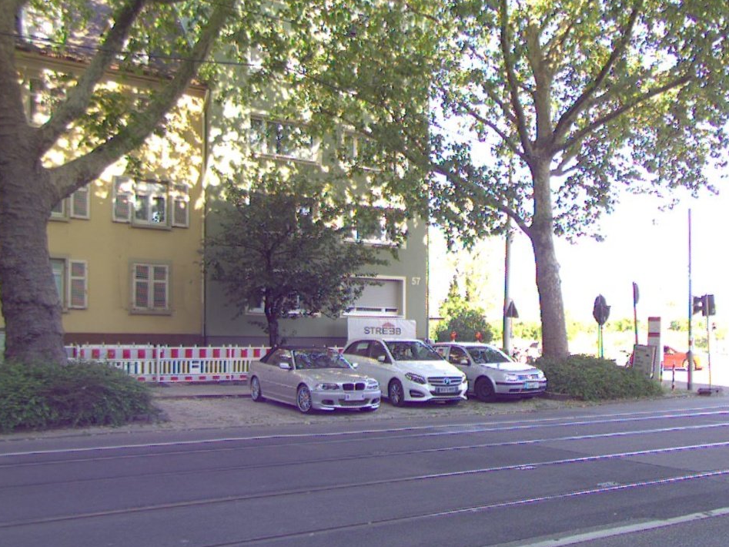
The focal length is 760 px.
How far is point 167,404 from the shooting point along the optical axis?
15987mm

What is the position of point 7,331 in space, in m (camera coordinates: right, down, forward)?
(-6.65, 1.05, 14.37)

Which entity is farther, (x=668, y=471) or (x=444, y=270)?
(x=444, y=270)

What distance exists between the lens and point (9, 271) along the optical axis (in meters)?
14.2

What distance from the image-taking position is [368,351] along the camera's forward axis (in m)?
19.2

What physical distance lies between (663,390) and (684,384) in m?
1.90

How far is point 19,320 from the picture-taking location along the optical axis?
1430 centimetres

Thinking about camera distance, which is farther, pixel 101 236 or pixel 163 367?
pixel 101 236

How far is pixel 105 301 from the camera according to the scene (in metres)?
26.6

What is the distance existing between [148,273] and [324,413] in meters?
14.1

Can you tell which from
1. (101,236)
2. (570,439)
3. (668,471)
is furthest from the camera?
(101,236)

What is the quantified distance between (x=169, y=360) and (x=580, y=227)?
14403 millimetres

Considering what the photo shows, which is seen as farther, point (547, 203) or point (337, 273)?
point (337, 273)

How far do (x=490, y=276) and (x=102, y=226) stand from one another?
46.5 metres

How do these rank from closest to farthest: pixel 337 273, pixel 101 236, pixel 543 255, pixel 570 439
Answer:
pixel 570 439
pixel 543 255
pixel 101 236
pixel 337 273

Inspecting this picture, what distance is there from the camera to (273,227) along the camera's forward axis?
27277mm

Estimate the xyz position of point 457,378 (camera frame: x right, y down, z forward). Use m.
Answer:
(2.21, 2.39, 17.71)

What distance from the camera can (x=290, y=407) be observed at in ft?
51.7

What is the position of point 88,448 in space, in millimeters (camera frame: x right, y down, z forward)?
(-3413, 2091, 9391)

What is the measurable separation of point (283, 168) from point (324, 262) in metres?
3.84

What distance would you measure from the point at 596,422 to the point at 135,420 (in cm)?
800

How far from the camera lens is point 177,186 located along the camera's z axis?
92.1ft

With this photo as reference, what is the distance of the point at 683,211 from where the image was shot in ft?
79.0
